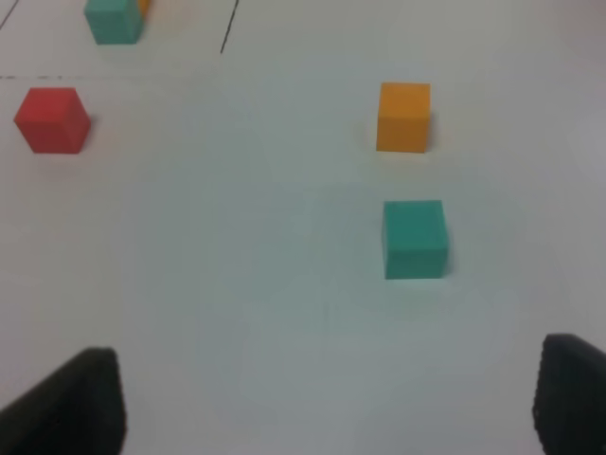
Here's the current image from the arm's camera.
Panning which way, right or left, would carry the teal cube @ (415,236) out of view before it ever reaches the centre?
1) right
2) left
2
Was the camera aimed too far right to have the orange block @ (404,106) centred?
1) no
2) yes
1
